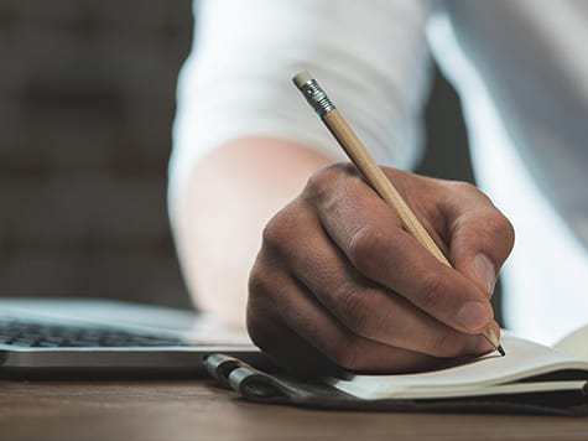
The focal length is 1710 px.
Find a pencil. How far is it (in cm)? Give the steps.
Position in the image: (374, 174)
Opposite edges: (300, 72), (503, 354)
Size in pixels = sqrt((503 - 300)^2 + (354 - 72)^2) = 347 px
True size: about 12.8 cm
Distance from the camera = focal length * true size / size in pixels = 1710 * 12.8 / 347 = 63.1 cm
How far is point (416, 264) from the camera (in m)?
0.575
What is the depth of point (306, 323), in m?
0.618
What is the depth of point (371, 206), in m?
0.612
